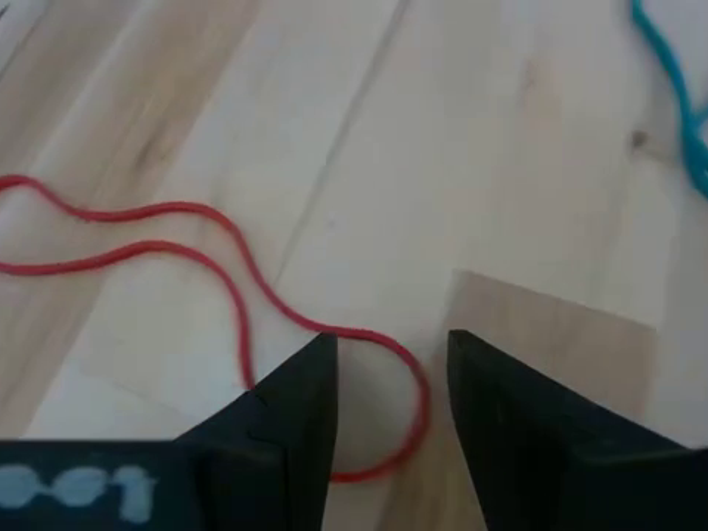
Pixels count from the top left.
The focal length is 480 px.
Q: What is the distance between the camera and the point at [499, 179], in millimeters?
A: About 124 millimeters.
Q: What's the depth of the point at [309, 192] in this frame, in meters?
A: About 0.125 meters.
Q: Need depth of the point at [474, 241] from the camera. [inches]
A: About 4.7 inches.
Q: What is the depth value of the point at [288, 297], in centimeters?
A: About 11.7 centimeters.
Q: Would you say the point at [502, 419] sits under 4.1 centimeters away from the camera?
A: No.
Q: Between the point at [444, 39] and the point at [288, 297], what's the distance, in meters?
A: About 0.087 meters.
